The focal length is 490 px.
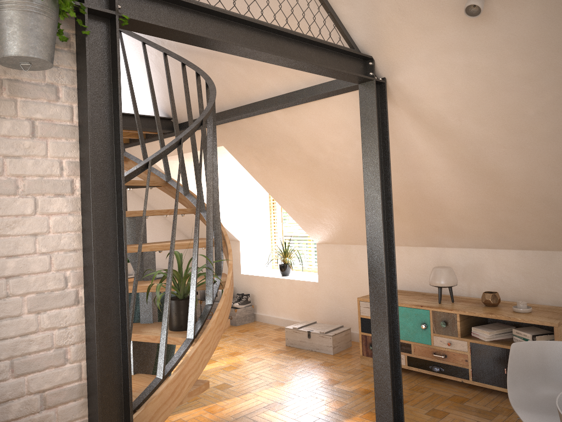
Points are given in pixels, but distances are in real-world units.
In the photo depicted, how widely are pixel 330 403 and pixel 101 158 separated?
280 cm

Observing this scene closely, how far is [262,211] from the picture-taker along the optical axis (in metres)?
7.23

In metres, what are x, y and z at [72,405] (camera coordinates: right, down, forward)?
(-0.79, 0.81, 1.84)

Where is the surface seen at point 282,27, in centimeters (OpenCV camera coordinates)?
(1, -90, 270)

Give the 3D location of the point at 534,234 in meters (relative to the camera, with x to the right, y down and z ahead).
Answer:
(2.05, 0.36, 3.93)

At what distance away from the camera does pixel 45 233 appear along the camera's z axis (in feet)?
5.95

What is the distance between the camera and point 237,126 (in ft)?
15.0

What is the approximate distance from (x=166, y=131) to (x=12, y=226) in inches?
130

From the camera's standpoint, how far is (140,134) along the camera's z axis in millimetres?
3988

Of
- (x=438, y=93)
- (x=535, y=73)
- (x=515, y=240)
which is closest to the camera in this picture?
(x=535, y=73)

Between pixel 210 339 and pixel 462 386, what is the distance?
99.3 inches

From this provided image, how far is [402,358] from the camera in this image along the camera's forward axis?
4349 millimetres

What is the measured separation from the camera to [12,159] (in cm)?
175

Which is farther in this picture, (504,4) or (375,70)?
(375,70)

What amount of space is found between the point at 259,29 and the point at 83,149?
3.85ft

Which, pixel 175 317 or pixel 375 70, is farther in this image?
pixel 375 70

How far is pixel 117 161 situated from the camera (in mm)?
1959

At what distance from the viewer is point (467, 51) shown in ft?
9.35

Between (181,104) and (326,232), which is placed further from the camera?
(326,232)

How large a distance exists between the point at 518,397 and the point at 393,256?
1.22m

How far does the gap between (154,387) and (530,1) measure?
2643 mm

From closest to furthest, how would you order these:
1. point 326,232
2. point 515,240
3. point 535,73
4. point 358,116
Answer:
point 535,73
point 358,116
point 515,240
point 326,232

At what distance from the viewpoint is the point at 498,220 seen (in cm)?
399
